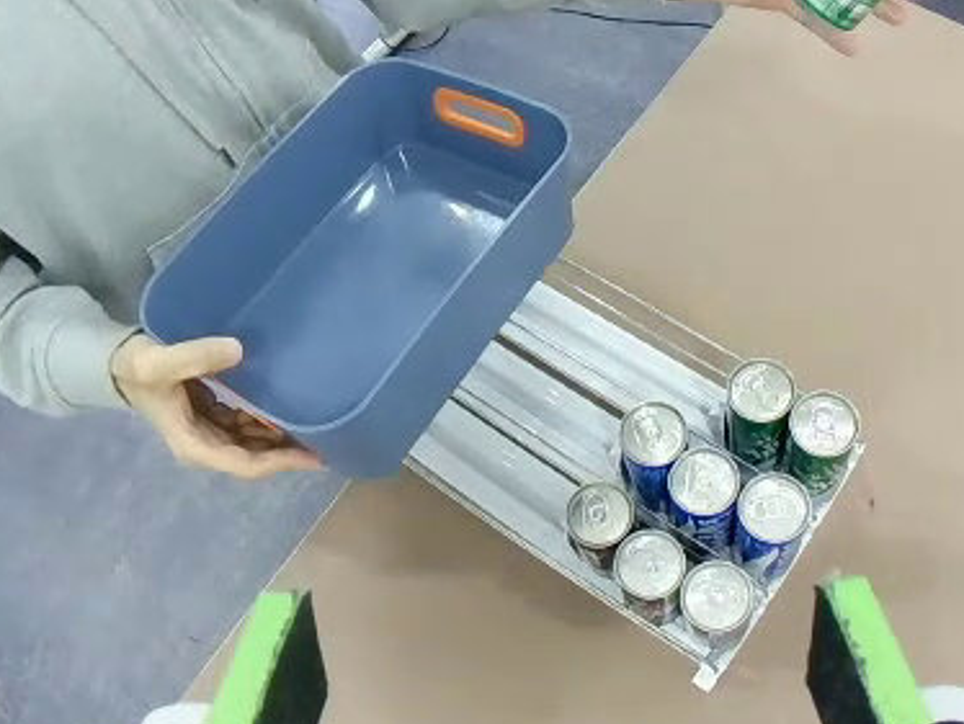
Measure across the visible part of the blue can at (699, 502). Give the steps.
True size ≈ 4.6 cm
Edge pixels: (671, 502), (735, 502)
Apparent size = 735 − 671 = 64 px
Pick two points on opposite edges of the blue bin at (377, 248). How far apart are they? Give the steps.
True size ≈ 22.1 cm
Edge pixels: (263, 159), (494, 332)
Apparent size = √((494 − 263)² + (332 − 159)²) = 289 px
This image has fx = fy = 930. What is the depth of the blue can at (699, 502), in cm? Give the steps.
Distance = focal length × true size ÷ apparent size = 930 × 4.6 ÷ 64 = 66.8 cm
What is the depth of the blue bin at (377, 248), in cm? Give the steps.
Distance = focal length × true size ÷ apparent size = 930 × 22.1 ÷ 289 = 71.1 cm
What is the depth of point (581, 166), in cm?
211.1
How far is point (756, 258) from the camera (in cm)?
88.9
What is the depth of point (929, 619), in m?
0.711
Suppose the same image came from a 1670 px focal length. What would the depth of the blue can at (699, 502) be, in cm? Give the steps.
Distance = focal length × true size ÷ apparent size = 1670 × 4.6 ÷ 64 = 120.0 cm
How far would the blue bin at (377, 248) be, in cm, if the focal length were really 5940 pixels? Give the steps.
Distance = focal length × true size ÷ apparent size = 5940 × 22.1 ÷ 289 = 454.2 cm
